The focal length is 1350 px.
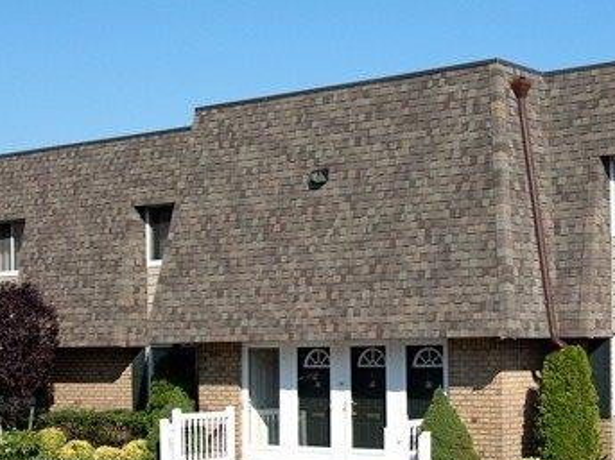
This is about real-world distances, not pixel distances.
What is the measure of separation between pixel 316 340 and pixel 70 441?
6590 mm

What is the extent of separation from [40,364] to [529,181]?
1100 cm

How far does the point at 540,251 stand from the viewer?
19.5 meters

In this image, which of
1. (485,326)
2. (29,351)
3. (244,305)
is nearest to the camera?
(485,326)

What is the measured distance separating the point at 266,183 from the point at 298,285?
2110 mm

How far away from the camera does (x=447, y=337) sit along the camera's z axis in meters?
19.4

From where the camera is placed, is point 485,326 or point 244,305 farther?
point 244,305

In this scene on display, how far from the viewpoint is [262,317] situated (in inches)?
863

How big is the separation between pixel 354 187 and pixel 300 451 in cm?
452

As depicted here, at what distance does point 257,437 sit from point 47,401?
21.3ft

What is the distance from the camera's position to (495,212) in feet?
63.4

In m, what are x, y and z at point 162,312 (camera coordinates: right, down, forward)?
(-2.42, 1.40, 23.40)

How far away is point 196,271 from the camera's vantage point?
23.3 meters

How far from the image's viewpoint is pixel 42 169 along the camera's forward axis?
94.8ft

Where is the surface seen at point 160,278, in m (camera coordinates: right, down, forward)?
(-2.49, 0.84, 23.83)

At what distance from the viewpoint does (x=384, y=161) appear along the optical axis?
2112 centimetres

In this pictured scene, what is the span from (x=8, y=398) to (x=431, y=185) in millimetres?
10439

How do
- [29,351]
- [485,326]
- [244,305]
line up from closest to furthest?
[485,326]
[244,305]
[29,351]

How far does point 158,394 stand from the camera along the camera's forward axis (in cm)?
2456

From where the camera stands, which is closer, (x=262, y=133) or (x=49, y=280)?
(x=262, y=133)

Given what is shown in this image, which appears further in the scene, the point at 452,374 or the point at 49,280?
the point at 49,280

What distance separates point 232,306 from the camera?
73.6 feet

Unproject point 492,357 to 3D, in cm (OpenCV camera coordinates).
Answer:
(268, 186, 1957)
